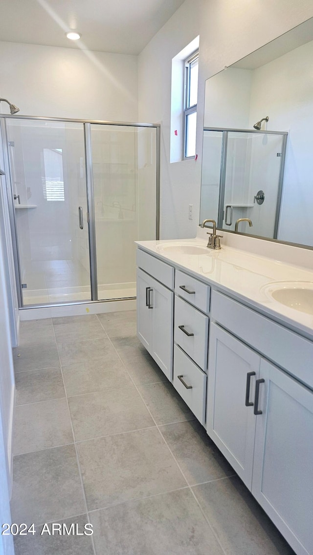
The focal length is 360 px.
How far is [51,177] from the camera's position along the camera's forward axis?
3812 mm

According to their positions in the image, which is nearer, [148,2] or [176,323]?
[176,323]

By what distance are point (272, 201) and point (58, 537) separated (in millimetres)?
1693

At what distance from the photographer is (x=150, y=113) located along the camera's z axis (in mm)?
3617

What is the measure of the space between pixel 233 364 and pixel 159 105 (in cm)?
282

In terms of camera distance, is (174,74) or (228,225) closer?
(228,225)

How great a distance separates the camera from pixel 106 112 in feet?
12.8

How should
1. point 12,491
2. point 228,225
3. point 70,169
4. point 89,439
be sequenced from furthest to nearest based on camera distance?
point 70,169
point 228,225
point 89,439
point 12,491

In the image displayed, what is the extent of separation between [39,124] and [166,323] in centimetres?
261

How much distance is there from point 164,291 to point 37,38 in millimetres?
2924

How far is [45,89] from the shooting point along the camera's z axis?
144 inches

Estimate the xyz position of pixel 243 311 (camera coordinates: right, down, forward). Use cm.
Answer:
(31, 12, 127)

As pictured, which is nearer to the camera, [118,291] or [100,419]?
[100,419]

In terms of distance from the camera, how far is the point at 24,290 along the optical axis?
3.79 m

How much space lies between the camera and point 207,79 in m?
2.42

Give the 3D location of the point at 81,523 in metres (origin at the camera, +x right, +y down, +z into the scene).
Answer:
(-0.28, 0.90, 1.31)

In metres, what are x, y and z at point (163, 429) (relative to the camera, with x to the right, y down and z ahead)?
(0.03, 0.78, 1.83)

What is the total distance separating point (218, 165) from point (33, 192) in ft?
7.27

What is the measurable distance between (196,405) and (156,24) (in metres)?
3.12

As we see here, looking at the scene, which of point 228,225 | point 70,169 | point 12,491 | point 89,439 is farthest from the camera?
point 70,169

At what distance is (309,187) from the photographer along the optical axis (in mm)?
1541

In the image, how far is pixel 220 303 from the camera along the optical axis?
4.72ft

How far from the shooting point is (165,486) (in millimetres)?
1472
